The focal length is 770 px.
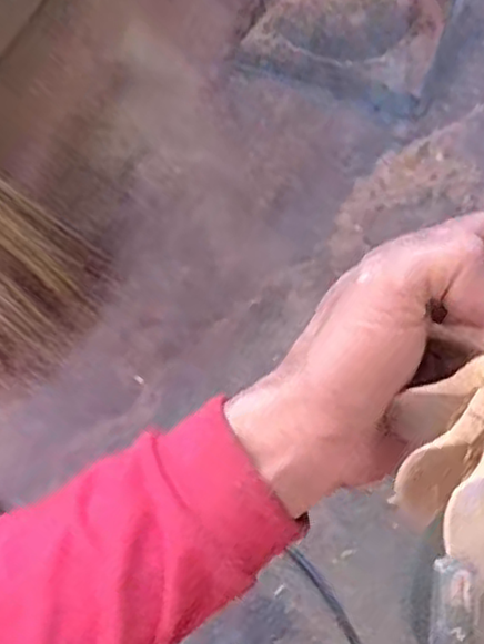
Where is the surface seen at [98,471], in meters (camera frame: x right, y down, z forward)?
(-0.056, 0.059, 0.302)

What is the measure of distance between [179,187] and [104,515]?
2.326 feet

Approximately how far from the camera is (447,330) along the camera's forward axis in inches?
11.30

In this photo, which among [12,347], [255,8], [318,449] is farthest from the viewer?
[255,8]

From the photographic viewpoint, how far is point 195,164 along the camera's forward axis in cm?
97.7

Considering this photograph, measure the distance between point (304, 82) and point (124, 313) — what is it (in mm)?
406

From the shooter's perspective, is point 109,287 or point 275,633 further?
point 109,287

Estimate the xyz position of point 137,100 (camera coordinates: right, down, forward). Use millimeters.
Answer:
(-135, -286, 1054)

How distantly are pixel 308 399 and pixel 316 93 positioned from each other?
82.1 cm

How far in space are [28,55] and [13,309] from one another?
1.316 feet

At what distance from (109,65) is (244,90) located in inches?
7.39

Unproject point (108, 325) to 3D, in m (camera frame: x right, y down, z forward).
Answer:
(-0.148, 0.006, 0.873)

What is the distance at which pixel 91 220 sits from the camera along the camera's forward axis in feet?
3.119

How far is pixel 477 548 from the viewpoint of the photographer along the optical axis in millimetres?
236

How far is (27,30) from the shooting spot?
1110 millimetres

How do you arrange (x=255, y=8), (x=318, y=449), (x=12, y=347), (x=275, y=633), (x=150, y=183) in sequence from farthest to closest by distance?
(x=255, y=8) > (x=150, y=183) > (x=12, y=347) > (x=275, y=633) > (x=318, y=449)

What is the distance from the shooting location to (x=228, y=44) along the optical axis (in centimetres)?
106.2

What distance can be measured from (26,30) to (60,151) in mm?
212

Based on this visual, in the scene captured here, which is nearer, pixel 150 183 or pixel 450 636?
pixel 450 636

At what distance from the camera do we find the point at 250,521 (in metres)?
0.290

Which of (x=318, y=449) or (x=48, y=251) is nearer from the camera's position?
(x=318, y=449)

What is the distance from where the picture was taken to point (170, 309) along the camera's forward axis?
86.9 centimetres

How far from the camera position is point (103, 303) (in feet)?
2.888
